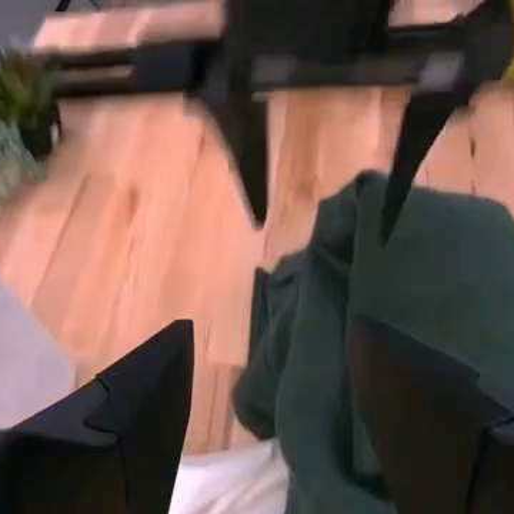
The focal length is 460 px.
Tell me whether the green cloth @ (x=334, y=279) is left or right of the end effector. right
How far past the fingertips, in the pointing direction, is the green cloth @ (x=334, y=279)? 7.6 in
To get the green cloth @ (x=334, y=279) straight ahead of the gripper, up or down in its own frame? down
